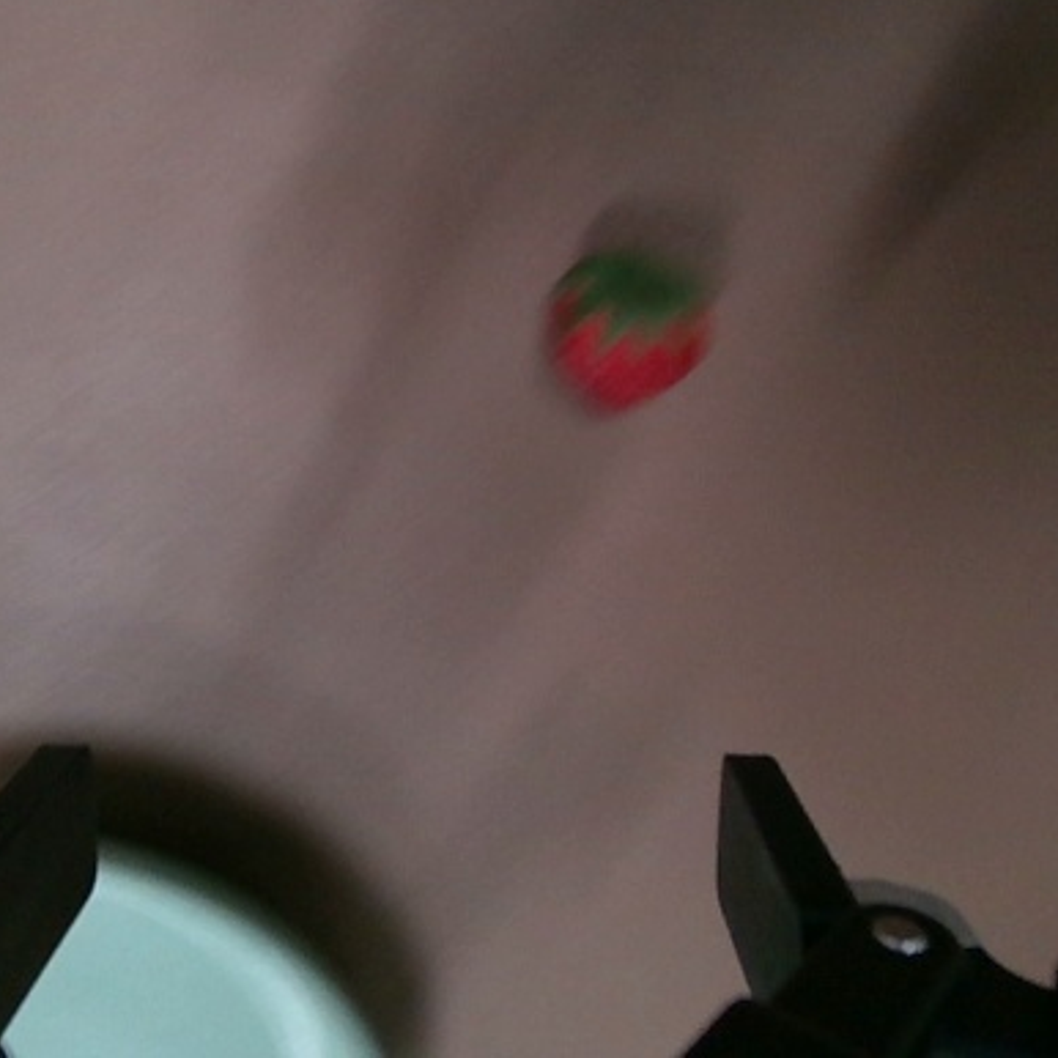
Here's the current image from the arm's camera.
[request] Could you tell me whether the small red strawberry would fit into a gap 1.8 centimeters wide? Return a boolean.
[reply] false
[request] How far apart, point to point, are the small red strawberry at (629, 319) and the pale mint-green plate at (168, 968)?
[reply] 21.3 centimeters
